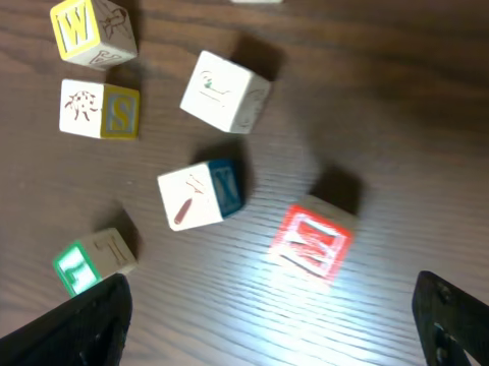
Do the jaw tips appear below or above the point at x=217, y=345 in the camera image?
above
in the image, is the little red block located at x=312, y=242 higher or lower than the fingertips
higher
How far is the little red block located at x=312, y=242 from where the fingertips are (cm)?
5.7
